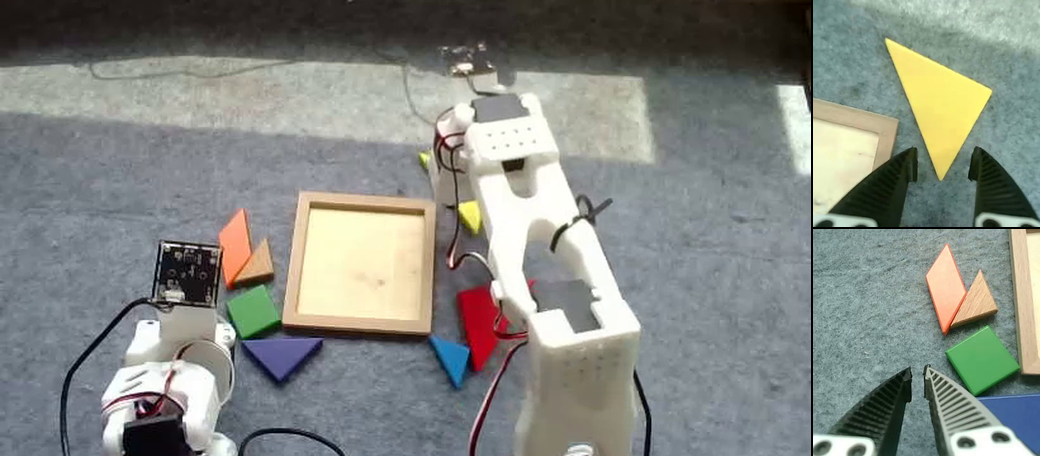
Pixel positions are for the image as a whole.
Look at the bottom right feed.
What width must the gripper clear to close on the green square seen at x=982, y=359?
0.035 m

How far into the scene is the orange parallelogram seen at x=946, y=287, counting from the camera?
0.157 m

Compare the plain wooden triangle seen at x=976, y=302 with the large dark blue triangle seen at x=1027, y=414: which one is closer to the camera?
The large dark blue triangle

